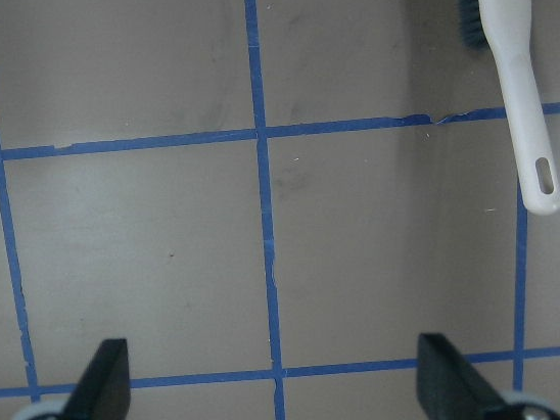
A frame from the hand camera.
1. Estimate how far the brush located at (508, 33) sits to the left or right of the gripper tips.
7.8 inches to the right
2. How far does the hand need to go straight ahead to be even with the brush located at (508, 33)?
8.6 inches
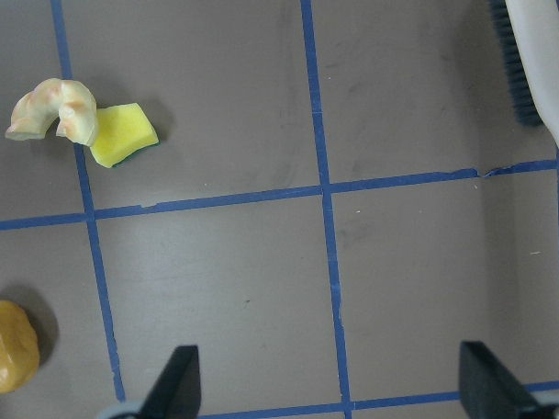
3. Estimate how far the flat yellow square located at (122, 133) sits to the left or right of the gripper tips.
7.0 inches to the left
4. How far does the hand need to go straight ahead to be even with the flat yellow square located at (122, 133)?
10.1 inches
